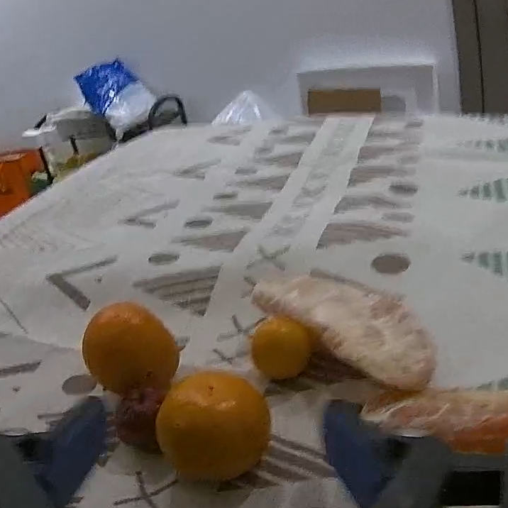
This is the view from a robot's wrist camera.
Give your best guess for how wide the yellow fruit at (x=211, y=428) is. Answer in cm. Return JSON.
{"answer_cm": 3.7}
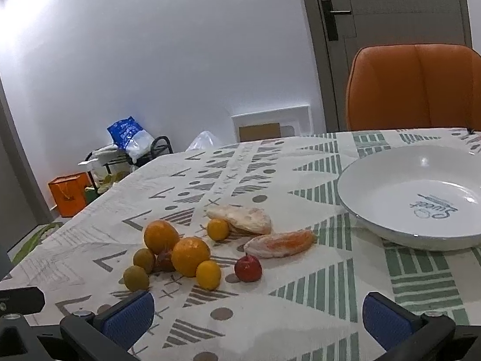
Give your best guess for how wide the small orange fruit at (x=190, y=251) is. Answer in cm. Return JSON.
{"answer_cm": 3.9}
